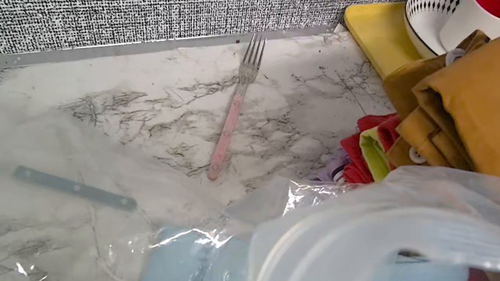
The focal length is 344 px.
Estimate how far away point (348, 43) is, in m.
0.548
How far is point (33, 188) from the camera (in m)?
0.322
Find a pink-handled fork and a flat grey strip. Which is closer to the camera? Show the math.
Pink-handled fork: pixel (236, 113), depth ≈ 42.2 cm
Flat grey strip: pixel (73, 187), depth ≈ 33.1 cm
Compare the depths: 33.1 < 42.2
Answer: flat grey strip
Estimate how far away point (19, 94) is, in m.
0.365
